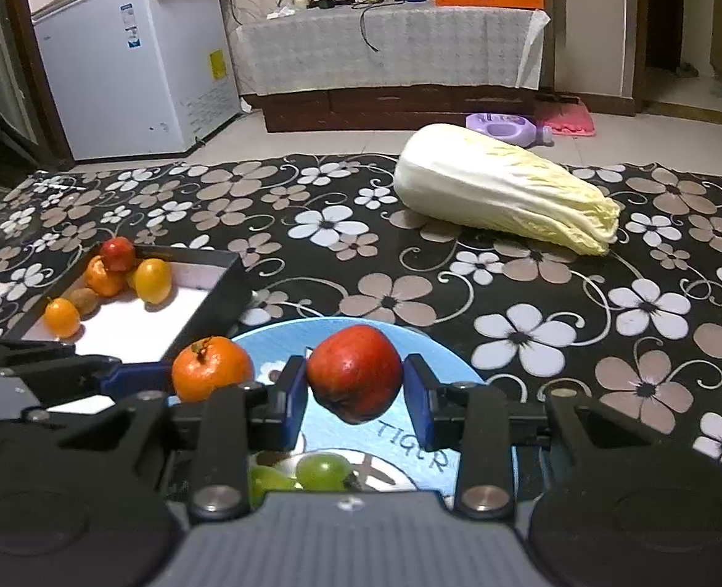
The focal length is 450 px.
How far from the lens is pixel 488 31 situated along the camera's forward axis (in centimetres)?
140.3

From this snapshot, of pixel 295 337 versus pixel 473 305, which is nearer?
pixel 295 337

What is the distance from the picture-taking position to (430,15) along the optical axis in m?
1.419

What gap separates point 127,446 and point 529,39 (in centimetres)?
171.8

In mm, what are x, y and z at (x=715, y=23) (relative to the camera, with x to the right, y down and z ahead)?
(2518, -1802, 2042)

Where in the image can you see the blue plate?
(436, 355)

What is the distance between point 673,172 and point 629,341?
312mm

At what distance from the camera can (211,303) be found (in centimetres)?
31.0

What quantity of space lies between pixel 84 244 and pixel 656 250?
0.614m

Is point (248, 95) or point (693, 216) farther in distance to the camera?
point (248, 95)

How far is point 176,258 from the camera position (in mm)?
367

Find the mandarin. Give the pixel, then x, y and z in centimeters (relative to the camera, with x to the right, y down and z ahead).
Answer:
(209, 368), at (-7.0, 3.6, 20.4)

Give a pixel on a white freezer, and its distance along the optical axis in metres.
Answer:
(136, 66), 1.604 metres

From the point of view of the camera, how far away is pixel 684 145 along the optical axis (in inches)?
59.83

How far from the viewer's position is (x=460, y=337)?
312 millimetres

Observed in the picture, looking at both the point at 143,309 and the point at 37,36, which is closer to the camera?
the point at 143,309

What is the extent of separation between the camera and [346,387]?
13.2 centimetres

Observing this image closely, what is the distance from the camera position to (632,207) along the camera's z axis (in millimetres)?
405

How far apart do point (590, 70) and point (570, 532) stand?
220.4cm

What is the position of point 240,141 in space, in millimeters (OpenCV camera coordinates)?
(-546, -682, 1937)

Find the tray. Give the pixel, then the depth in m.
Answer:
(228, 276), 0.328 m

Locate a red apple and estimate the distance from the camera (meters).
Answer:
(355, 371), 0.134 meters
